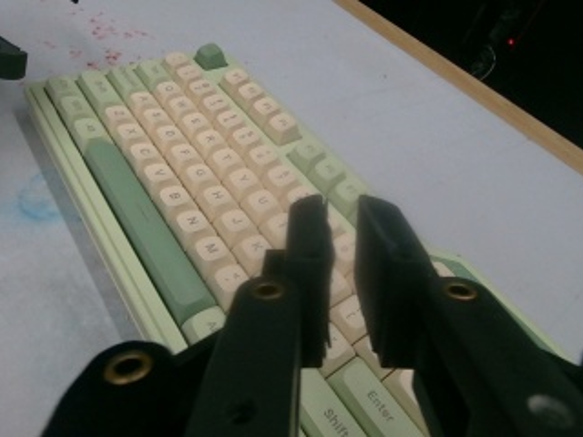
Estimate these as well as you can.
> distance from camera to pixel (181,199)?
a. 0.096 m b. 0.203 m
b
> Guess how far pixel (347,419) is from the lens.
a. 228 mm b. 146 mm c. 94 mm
b
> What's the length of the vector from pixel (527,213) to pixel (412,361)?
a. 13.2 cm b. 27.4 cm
b
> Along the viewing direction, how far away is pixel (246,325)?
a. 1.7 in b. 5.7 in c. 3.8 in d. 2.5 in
d
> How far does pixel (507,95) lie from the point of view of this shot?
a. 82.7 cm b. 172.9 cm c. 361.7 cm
b
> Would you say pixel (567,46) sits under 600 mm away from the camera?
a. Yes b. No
b
